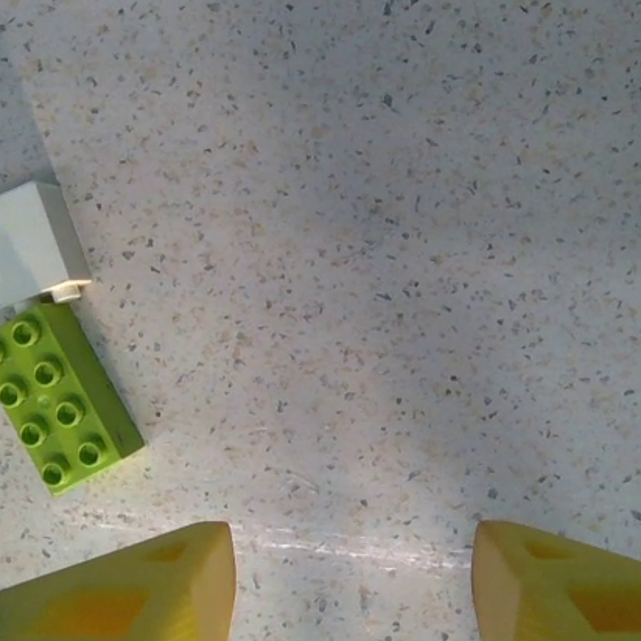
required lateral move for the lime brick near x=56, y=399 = left
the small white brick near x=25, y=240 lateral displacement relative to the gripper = 0.115 m left
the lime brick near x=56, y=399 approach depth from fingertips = 0.113 m
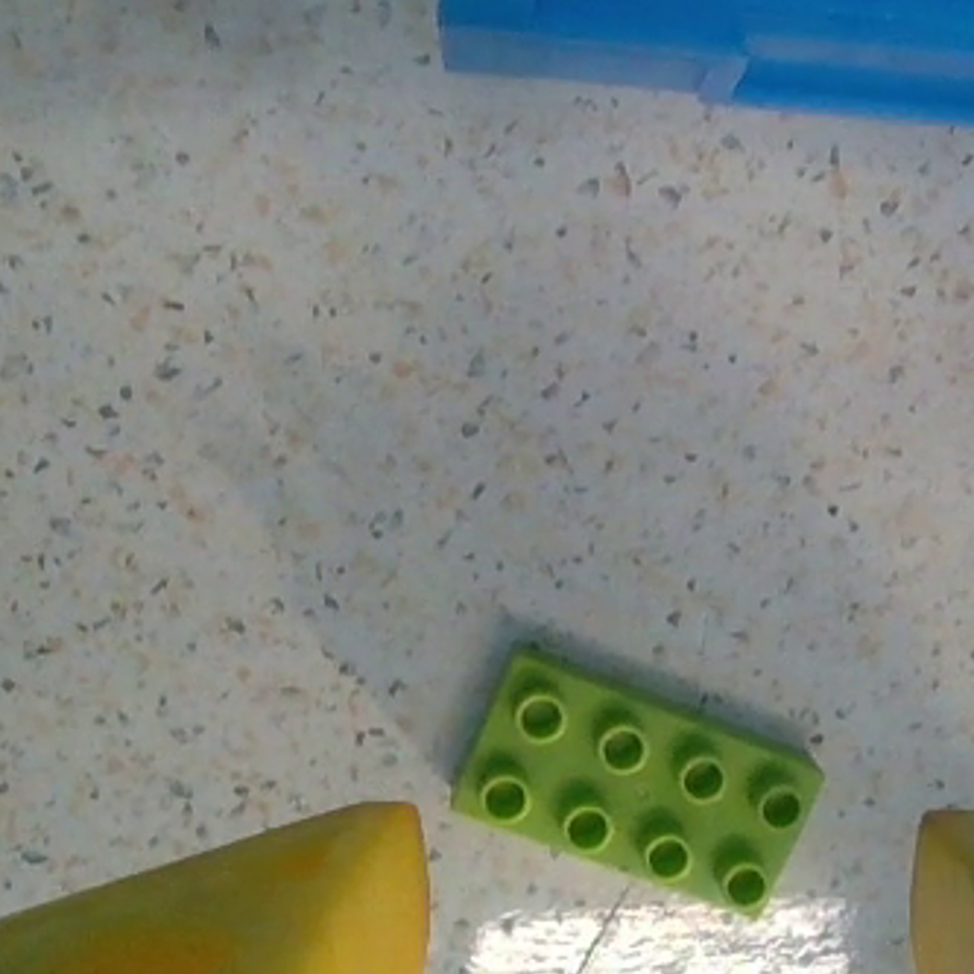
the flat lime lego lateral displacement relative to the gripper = 0.005 m left
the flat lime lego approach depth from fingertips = 0.091 m
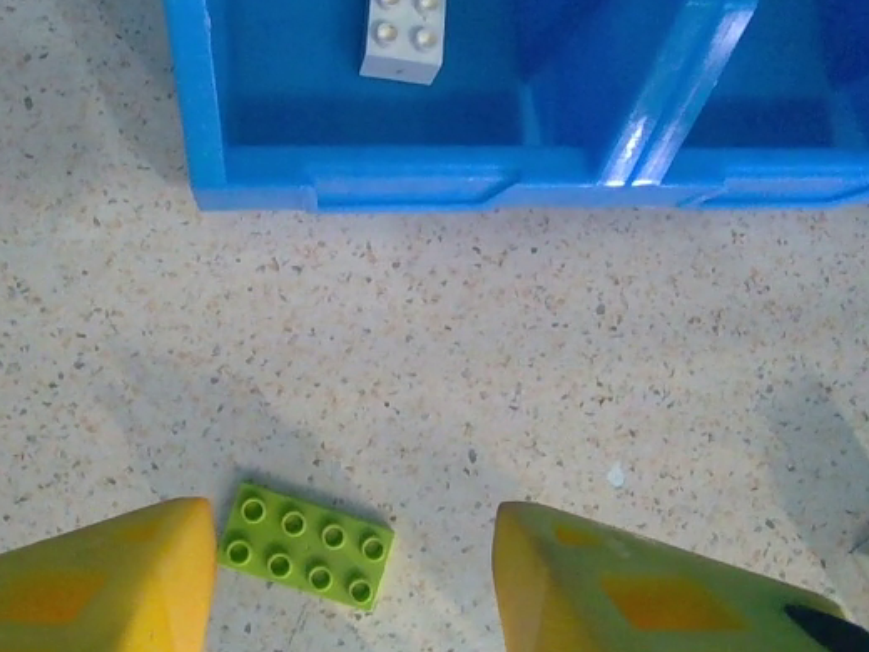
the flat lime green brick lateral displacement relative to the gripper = 0.017 m left
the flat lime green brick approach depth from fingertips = 0.109 m
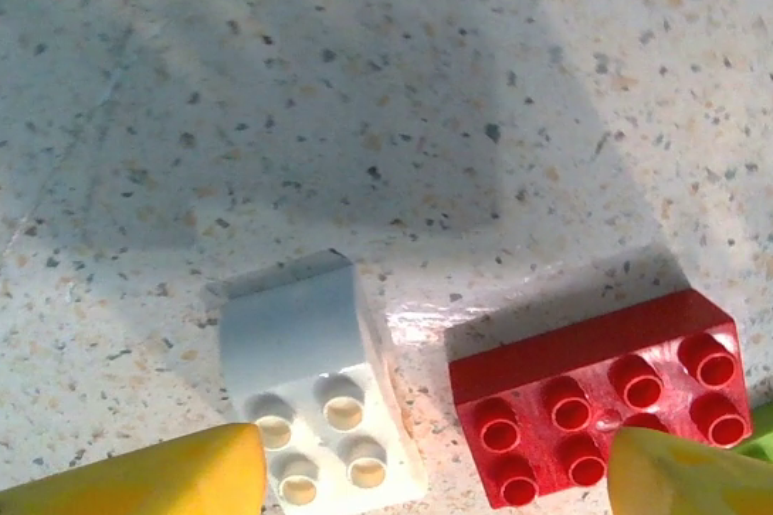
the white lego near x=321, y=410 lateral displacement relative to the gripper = 0.024 m left
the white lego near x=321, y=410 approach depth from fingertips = 0.022 m
